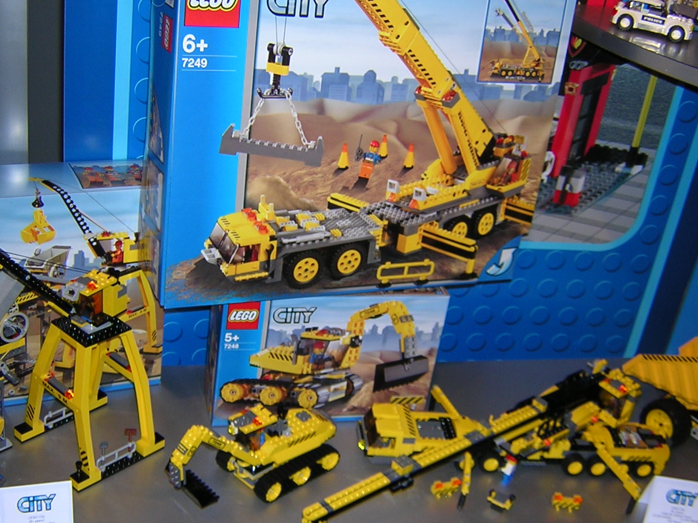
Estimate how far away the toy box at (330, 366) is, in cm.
117.0
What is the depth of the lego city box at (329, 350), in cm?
117.0
